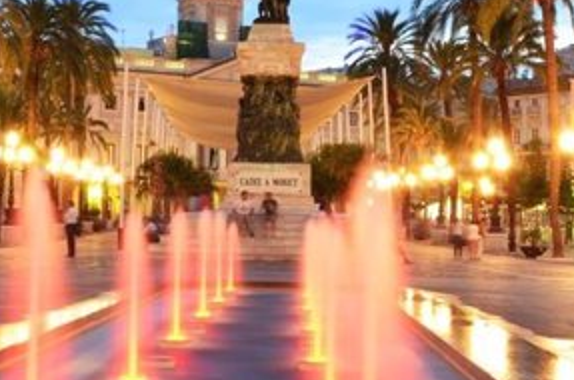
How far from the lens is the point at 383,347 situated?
47.4ft

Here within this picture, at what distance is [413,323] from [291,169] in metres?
36.2

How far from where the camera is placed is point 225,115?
209 ft

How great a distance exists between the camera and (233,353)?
44.1ft

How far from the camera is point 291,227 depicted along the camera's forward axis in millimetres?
45516

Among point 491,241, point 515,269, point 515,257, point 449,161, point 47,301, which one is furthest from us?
point 449,161

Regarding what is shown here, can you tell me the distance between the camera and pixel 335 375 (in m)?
11.5

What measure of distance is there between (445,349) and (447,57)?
1723 inches

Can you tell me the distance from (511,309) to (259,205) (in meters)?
30.8

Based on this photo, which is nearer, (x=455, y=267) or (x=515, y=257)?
(x=455, y=267)

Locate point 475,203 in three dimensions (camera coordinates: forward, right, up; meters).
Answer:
(56.13, 7.58, -0.51)

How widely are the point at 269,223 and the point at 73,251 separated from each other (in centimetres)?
1038

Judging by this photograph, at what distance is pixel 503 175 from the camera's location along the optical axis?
52.0 metres

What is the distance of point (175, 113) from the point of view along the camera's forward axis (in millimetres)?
63202

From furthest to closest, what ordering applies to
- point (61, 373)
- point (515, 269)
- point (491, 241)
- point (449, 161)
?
point (449, 161), point (491, 241), point (515, 269), point (61, 373)

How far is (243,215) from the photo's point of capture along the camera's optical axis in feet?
157

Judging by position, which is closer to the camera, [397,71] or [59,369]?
[59,369]

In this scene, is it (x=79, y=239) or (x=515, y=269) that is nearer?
(x=515, y=269)

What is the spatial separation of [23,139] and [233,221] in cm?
1274

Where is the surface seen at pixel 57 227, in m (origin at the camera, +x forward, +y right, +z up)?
(57.81, -9.65, -1.55)

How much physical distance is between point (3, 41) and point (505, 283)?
21.9m

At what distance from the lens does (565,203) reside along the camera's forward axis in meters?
61.7

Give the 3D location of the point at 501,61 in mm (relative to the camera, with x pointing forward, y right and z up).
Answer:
(52194, 8059, 4868)
